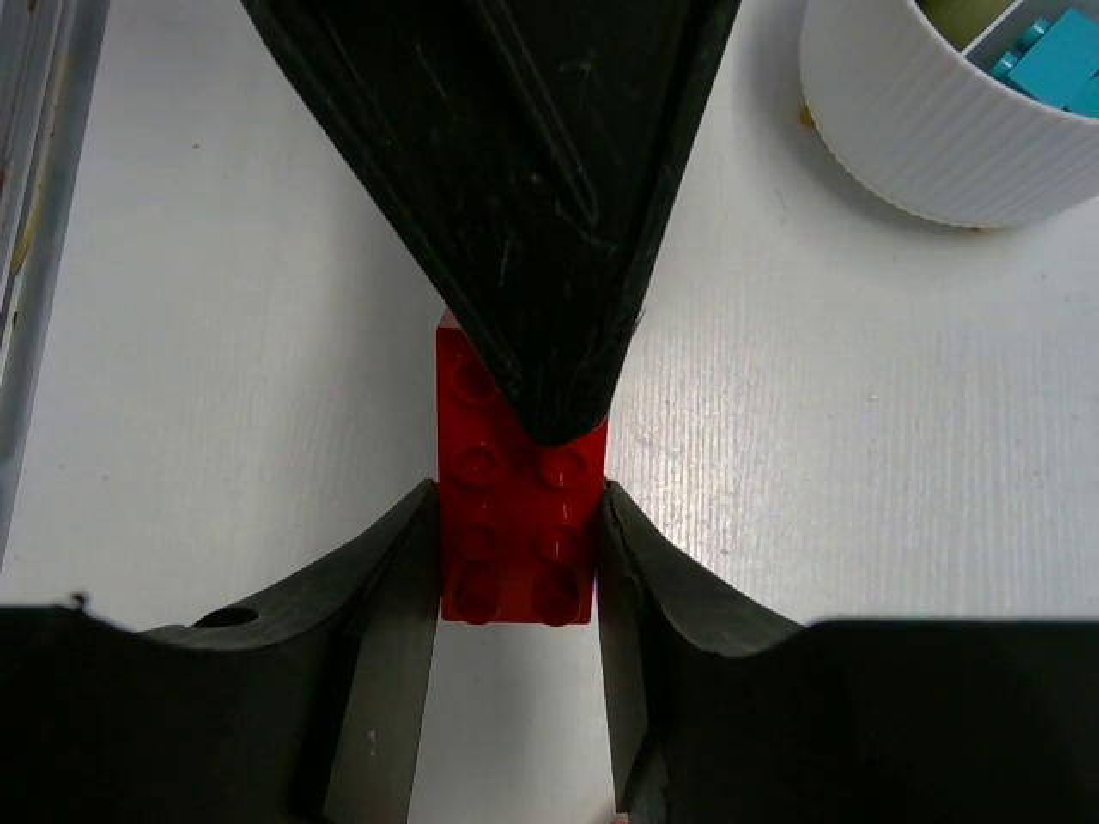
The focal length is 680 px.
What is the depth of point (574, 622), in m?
0.137
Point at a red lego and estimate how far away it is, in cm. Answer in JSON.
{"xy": [517, 498], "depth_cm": 12.9}
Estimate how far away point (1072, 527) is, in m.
0.273
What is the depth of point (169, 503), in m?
0.275
